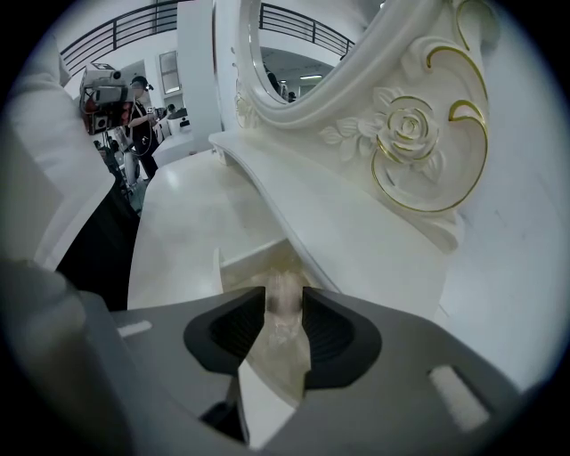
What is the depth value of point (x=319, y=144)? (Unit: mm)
Roughly 210 millimeters.
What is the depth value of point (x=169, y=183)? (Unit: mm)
Roughly 380 millimeters.
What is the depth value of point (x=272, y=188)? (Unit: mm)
Roughly 185 millimeters.
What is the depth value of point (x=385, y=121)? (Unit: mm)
Roughly 107 millimeters.
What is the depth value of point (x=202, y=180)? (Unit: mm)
Roughly 379 millimeters.
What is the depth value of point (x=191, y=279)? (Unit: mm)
Roughly 181 millimeters.
